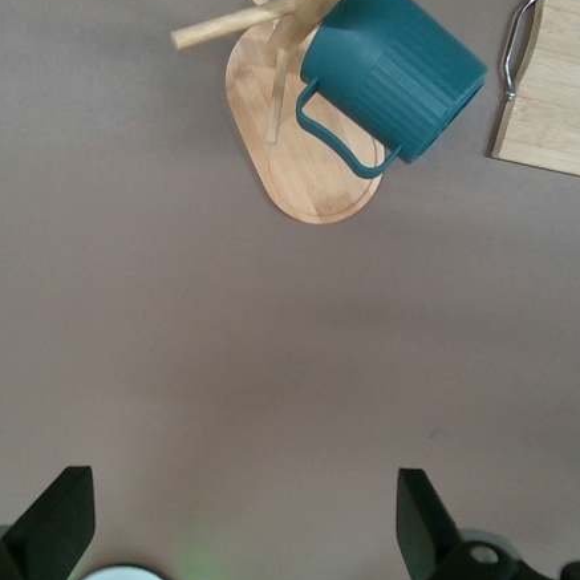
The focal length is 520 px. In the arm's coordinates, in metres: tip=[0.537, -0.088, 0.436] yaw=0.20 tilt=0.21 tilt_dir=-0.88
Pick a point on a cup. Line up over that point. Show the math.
Cup: pixel (393, 67)
Going straight down, the gripper lands at: (228, 256)
Error right in the image ≈ 0.101 m
Error up in the image ≈ 0.156 m
Image right, in the arm's axes = (cos(yaw), sin(yaw)) = (cos(0.20), sin(0.20)) = (0.980, 0.199)
Image up, in the arm's axes = (-sin(yaw), cos(yaw)) = (-0.199, 0.980)
Move = error right × image right + error up × image up = 0.101 × (0.980, 0.199) + 0.156 × (-0.199, 0.980) = (0.068, 0.173) m
Target = tip + move = (0.537, -0.088) + (0.068, 0.173) = (0.605, 0.085) m
Distance to move = √(0.068² + 0.173²) = 0.186 m
Lined up before the move (within 0.02 m)? 0.186 ≥ 0.02, so no
